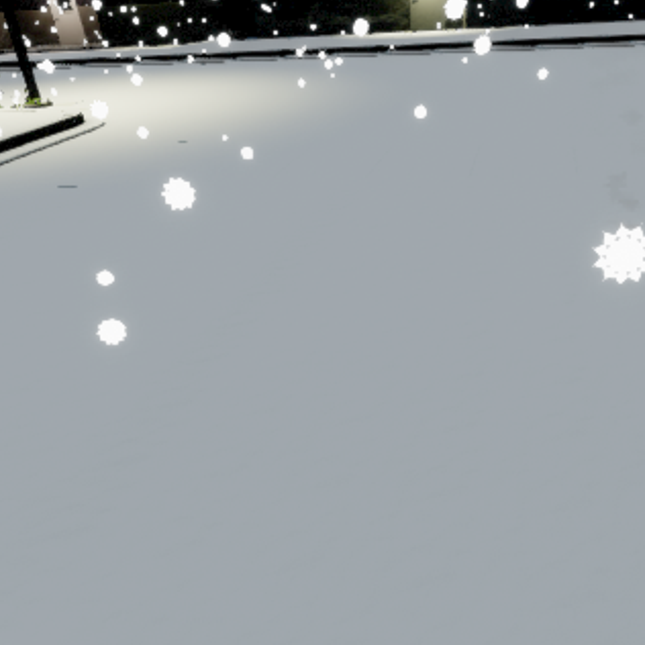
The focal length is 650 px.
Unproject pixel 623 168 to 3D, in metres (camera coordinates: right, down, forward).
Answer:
(4.06, -1.99, 9.08)

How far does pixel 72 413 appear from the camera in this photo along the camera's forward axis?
14.7 ft

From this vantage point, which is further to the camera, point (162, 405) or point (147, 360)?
point (147, 360)

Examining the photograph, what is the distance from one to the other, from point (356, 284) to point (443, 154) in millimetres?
5186

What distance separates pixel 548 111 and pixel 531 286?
8.52 meters

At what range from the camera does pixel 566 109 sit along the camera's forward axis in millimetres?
13145

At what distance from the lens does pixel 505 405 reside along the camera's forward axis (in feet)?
13.5

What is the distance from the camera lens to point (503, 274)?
609 cm

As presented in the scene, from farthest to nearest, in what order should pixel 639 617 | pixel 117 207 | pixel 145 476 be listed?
pixel 117 207, pixel 145 476, pixel 639 617

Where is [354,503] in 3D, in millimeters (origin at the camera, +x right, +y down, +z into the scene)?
(172, 975, 3374)

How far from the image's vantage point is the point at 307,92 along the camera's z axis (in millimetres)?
17454

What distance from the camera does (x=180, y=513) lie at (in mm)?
3423

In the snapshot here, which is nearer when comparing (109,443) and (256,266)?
(109,443)

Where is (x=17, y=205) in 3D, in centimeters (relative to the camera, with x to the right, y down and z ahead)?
(-414, -149, 967)

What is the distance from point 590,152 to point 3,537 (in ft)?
30.9

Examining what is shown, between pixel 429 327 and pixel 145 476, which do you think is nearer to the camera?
pixel 145 476

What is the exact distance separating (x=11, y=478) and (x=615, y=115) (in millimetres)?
11943

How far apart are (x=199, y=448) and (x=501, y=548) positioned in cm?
192

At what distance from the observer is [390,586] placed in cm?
282

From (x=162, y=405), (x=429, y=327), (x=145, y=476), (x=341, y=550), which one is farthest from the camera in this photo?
(x=429, y=327)

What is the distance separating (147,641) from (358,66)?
2120 cm

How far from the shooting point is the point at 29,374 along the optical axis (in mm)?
5038

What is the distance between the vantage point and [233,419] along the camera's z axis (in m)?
4.24
